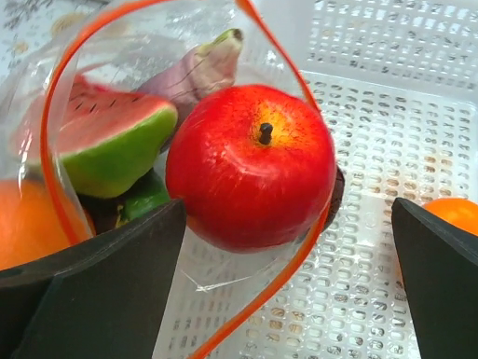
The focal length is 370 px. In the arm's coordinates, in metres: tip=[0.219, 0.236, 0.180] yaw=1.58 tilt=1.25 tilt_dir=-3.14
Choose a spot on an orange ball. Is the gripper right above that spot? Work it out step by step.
Orange ball: pixel (28, 234)
Where the gripper would land: (287, 208)
Gap right in the picture ≈ -0.125 m
Gap up in the picture ≈ -0.006 m
Picture right, in the arm's axes = (cos(yaw), sin(yaw)) = (cos(1.58), sin(1.58)) = (-0.009, 1.000)
Picture up, in the arm's axes = (-sin(yaw), cos(yaw)) = (-1.000, -0.009)
Move = gap right · picture right + gap up · picture up = -0.125 · (-0.009, 1.000) + (-0.006) · (-1.000, -0.009) = (0.007, -0.125) m
Target = tip + move = (0.219, 0.236) + (0.007, -0.125) = (0.226, 0.111) m
Length of the move = √(0.007² + (-0.125)²) = 0.125 m
Lined up (within 0.02 m)? 0.125 ≥ 0.02, so no
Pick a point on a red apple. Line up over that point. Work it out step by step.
Red apple: pixel (252, 167)
Where the gripper would land: (287, 208)
Gap right in the picture ≈ -0.014 m
Gap up in the picture ≈ 0.012 m
Picture right, in the arm's axes = (cos(yaw), sin(yaw)) = (cos(1.58), sin(1.58)) = (-0.009, 1.000)
Picture up, in the arm's axes = (-sin(yaw), cos(yaw)) = (-1.000, -0.009)
Move = gap right · picture right + gap up · picture up = -0.014 · (-0.009, 1.000) + 0.012 · (-1.000, -0.009) = (-0.012, -0.014) m
Target = tip + move = (0.219, 0.236) + (-0.012, -0.014) = (0.207, 0.222) m
Length of the move = √((-0.012)² + (-0.014)²) = 0.018 m
Lined up already (within 0.02 m)? 0.018 < 0.02, so yes
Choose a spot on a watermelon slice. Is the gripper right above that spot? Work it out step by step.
Watermelon slice: pixel (114, 131)
Where the gripper would land: (287, 208)
Gap right in the picture ≈ -0.080 m
Gap up in the picture ≈ 0.036 m
Picture right, in the arm's axes = (cos(yaw), sin(yaw)) = (cos(1.58), sin(1.58)) = (-0.009, 1.000)
Picture up, in the arm's axes = (-sin(yaw), cos(yaw)) = (-1.000, -0.009)
Move = gap right · picture right + gap up · picture up = -0.080 · (-0.009, 1.000) + 0.036 · (-1.000, -0.009) = (-0.035, -0.080) m
Target = tip + move = (0.219, 0.236) + (-0.035, -0.080) = (0.184, 0.156) m
Length of the move = √((-0.035)² + (-0.080)²) = 0.087 m
Lined up (within 0.02 m)? 0.087 ≥ 0.02, so no
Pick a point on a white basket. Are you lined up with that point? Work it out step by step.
White basket: pixel (446, 80)
Where the gripper would land: (287, 208)
Gap right in the picture ≈ 0.149 m
Gap up in the picture ≈ 0.160 m
Picture right, in the arm's axes = (cos(yaw), sin(yaw)) = (cos(1.58), sin(1.58)) = (-0.009, 1.000)
Picture up, in the arm's axes = (-sin(yaw), cos(yaw)) = (-1.000, -0.009)
Move = gap right · picture right + gap up · picture up = 0.149 · (-0.009, 1.000) + 0.160 · (-1.000, -0.009) = (-0.161, 0.148) m
Target = tip + move = (0.219, 0.236) + (-0.161, 0.148) = (0.058, 0.384) m
Length of the move = √((-0.161)² + 0.148²) = 0.219 m
Lined up (within 0.02 m)? 0.219 ≥ 0.02, so no
